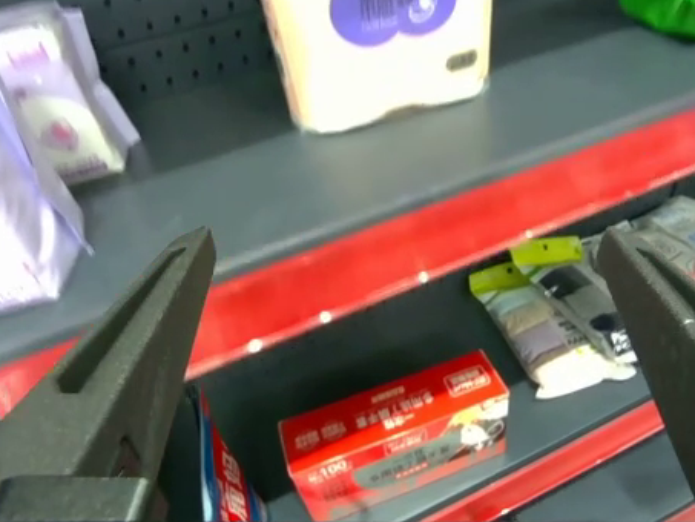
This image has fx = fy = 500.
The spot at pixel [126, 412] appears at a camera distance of 84 millimeters.
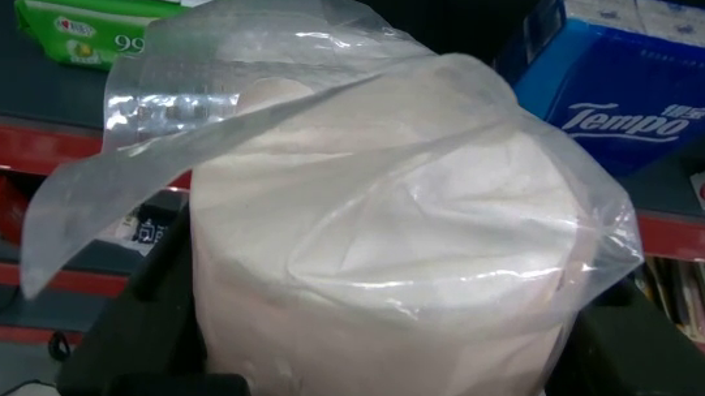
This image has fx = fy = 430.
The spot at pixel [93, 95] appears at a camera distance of 334 millimeters.
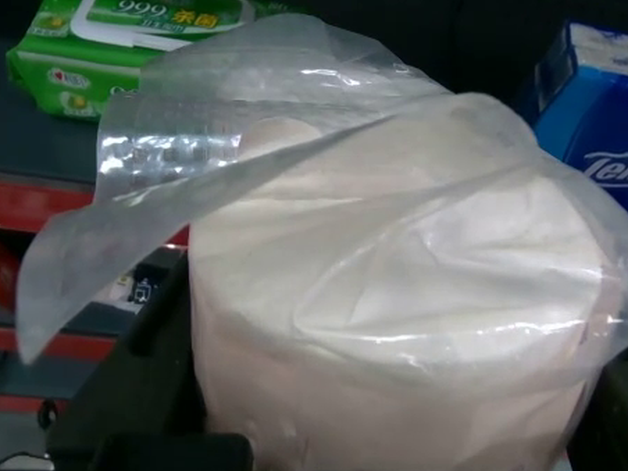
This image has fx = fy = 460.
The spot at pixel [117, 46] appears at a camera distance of 323 millimeters.
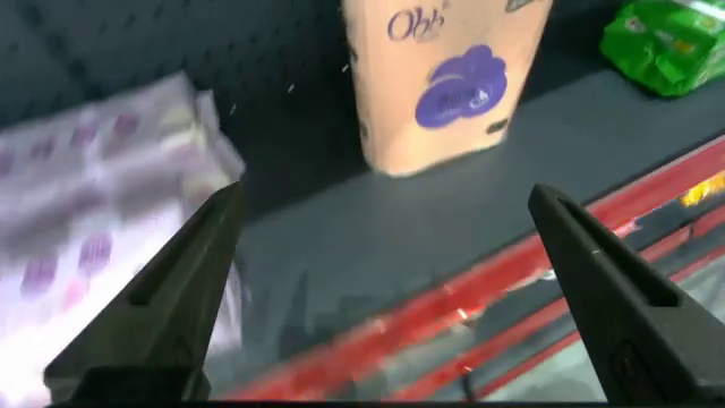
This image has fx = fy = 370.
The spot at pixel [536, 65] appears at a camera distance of 474 millimeters.
